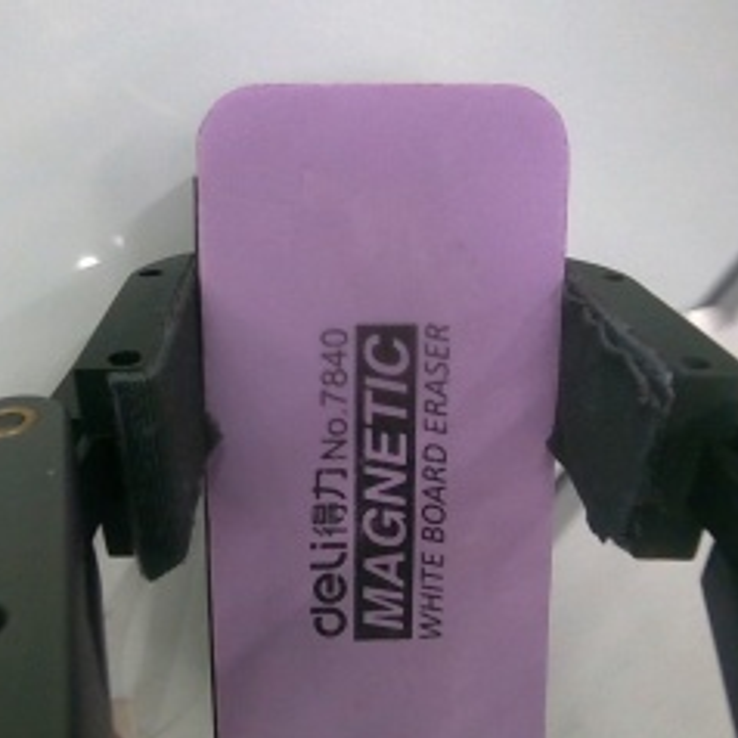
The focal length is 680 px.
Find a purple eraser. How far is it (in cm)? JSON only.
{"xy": [382, 187], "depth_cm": 8.5}
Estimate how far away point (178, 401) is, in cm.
7.8
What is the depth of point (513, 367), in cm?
9.0
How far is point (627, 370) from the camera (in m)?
0.076
